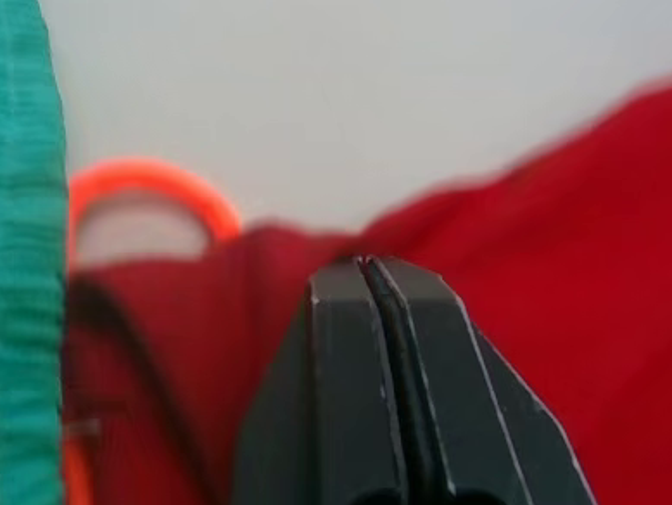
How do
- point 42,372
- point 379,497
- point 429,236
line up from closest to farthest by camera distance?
point 379,497 < point 42,372 < point 429,236

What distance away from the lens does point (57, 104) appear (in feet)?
0.349

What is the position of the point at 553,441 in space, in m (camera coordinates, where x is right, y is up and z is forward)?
(0.020, -0.017, 0.064)

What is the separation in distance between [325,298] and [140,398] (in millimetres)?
29

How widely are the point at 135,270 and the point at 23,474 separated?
3.0 cm

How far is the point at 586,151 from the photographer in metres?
0.132

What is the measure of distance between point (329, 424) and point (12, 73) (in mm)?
82

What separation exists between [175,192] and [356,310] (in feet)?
0.168

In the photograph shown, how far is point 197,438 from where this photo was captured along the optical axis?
0.082m

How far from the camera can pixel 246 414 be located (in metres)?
0.068

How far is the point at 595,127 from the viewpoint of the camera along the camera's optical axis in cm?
13.8

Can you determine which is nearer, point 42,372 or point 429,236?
point 42,372

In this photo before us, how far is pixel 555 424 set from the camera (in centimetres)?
6.6

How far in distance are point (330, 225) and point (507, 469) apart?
5.8 cm

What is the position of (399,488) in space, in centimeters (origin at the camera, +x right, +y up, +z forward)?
(0.5, -2.0, 5.8)

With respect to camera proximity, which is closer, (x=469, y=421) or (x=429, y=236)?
(x=469, y=421)

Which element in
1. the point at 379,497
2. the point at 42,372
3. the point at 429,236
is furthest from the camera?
the point at 429,236

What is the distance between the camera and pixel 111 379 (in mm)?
85

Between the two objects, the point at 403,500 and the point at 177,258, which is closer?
the point at 403,500

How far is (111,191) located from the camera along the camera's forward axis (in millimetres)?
108

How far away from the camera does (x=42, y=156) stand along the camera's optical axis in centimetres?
9.8

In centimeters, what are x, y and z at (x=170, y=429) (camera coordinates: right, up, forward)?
(-2.0, -2.2, 8.3)
